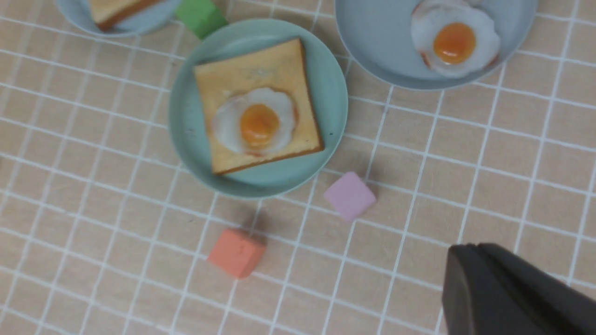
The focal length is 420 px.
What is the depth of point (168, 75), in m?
0.470
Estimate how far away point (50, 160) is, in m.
0.480
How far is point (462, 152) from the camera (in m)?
0.400
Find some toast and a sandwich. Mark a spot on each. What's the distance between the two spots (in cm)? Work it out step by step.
Toast: pixel (272, 68), depth ≈ 42.8 cm
Sandwich: pixel (261, 126), depth ≈ 40.9 cm
Gap in the image plane ≈ 6.2 cm
Depth gap = 42.8 − 40.9 = 1.9 cm
Distance = √(gap in the image plane² + depth gap²) = √(6.2² + 1.9²) = 6.5 cm
